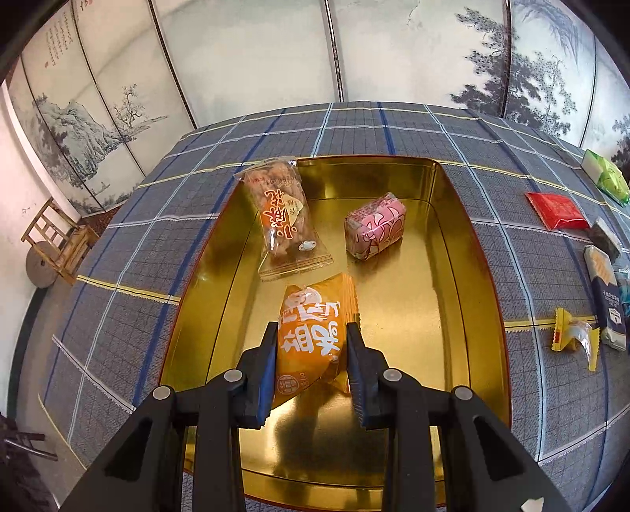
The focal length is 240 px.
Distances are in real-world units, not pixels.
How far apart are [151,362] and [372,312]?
18.5cm

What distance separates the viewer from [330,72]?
498 mm

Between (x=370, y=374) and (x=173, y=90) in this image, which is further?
(x=173, y=90)

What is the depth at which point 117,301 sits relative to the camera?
207mm

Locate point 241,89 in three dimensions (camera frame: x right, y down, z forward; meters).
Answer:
(-0.215, -0.532, 0.558)

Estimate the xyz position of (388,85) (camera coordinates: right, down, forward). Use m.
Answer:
(0.204, -0.498, 0.501)

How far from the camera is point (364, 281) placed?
18.0cm

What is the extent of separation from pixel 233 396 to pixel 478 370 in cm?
13.2

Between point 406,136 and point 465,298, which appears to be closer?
point 465,298

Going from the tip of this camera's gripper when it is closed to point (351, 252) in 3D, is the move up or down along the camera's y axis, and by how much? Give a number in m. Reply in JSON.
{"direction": "up", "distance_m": 0.047}

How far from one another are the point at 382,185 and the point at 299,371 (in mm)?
186

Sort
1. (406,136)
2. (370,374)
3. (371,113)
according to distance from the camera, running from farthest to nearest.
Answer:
(371,113) → (406,136) → (370,374)

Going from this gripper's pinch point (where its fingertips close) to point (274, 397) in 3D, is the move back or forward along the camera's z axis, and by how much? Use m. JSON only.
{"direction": "back", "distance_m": 0.040}

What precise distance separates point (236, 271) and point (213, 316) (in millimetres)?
50

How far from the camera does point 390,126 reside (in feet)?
1.11

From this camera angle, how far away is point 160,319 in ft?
0.60

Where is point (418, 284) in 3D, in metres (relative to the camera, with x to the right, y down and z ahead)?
(0.079, 0.013, 0.171)

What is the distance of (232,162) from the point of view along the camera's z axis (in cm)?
33.2

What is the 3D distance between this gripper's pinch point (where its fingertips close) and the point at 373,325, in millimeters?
50

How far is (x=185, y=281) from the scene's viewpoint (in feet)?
0.68

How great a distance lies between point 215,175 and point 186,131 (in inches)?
23.75

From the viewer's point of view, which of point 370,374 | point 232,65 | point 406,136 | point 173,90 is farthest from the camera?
point 173,90

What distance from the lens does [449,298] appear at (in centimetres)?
15.9

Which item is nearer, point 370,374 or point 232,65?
point 370,374

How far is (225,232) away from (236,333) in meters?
0.08

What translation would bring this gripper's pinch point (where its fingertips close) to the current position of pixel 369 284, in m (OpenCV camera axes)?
(0.042, -0.022, 0.047)

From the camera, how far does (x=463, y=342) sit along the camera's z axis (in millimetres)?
136
